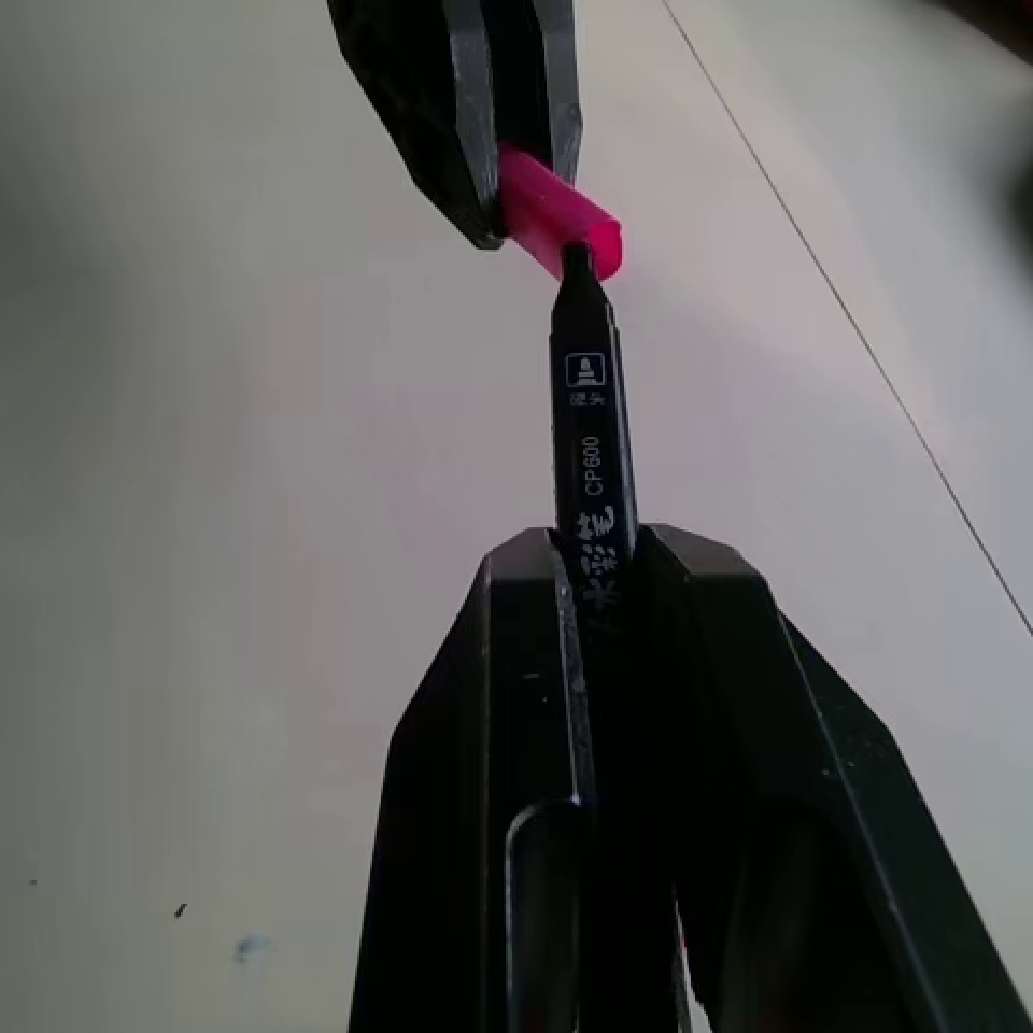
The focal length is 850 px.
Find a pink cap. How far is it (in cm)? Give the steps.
Position in the image: (549, 216)
Opposite edges: (528, 250), (573, 190)
Span in the image = √((573 − 528)² + (250 − 190)²) = 75 px
Actual span ≈ 1.1 cm
Depth = focal length × actual span ÷ span in the image = 850 × 1.1 ÷ 75 = 12.5 cm
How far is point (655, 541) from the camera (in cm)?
8.9
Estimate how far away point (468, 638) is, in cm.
7.1
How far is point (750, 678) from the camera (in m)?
0.063
